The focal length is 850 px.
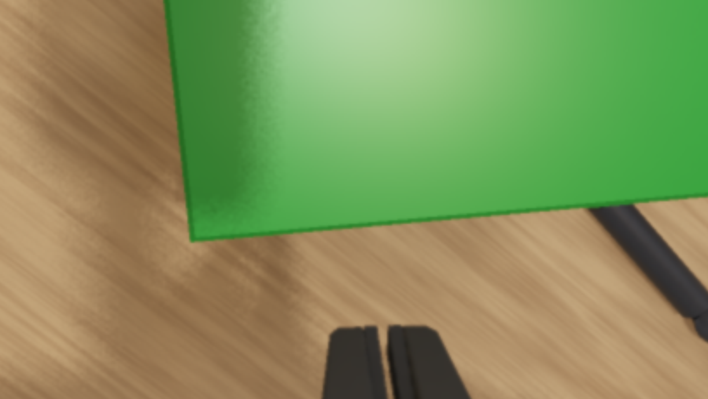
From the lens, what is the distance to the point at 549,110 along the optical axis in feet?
0.49

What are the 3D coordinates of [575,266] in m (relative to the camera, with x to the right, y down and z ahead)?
(0.062, 0.019, 0.246)

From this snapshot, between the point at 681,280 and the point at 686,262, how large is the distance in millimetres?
12

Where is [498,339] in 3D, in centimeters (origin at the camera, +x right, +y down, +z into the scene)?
(4.1, 4.0, 24.8)

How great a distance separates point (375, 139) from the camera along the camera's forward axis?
5.79 inches

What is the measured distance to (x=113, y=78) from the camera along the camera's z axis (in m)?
0.22

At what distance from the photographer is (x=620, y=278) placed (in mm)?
248

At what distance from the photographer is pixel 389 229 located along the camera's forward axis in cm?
23.8

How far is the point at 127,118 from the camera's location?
0.22 metres

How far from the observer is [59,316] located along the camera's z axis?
9.16 inches

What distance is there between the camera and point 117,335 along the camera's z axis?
236 millimetres

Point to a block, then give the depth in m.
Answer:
[441,49], 0.145 m
